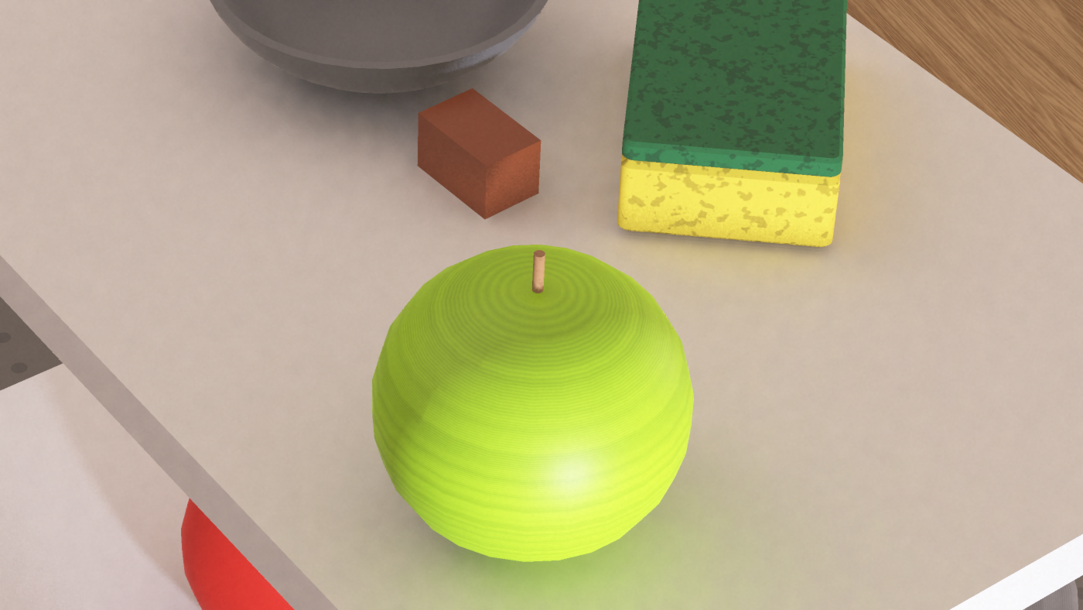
**Question:** Camera-to-spot at (404, 189) range?
a: 113 centimeters
b: 41 centimeters
c: 81 centimeters
d: 57 centimeters
**Answer:** c: 81 centimeters

**Question:** Give me the range from the camera to the block at (479, 153).
a: 54 centimeters
b: 116 centimeters
c: 171 centimeters
d: 79 centimeters
**Answer:** d: 79 centimeters

**Question:** Given 200 centimeters, is the spot at (1077, 167) nearer the camera than that?
a: No
b: Yes
**Answer:** a: No

